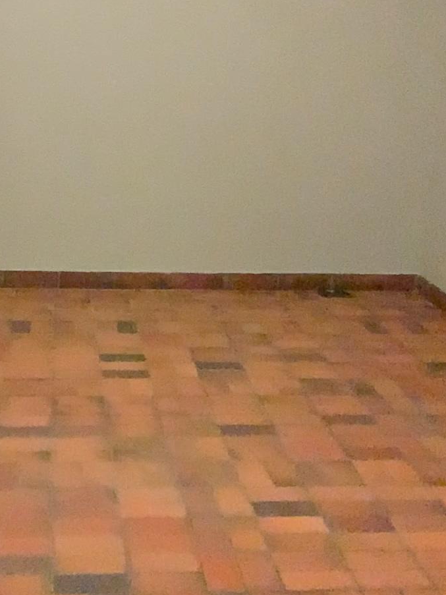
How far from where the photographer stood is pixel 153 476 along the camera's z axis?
3401 millimetres

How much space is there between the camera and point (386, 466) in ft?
11.7

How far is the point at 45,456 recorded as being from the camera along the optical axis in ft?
11.5

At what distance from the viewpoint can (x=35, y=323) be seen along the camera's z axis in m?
4.90

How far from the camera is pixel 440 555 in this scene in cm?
301

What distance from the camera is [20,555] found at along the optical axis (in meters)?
2.87

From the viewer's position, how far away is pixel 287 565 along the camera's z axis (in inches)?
115

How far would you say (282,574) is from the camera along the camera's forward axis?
9.37 ft
